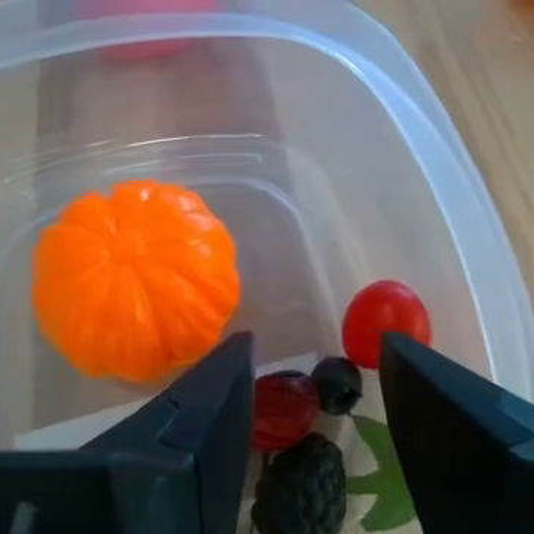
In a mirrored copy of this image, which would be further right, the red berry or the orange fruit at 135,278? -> The orange fruit
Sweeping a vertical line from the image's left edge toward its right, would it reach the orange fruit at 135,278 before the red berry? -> Yes
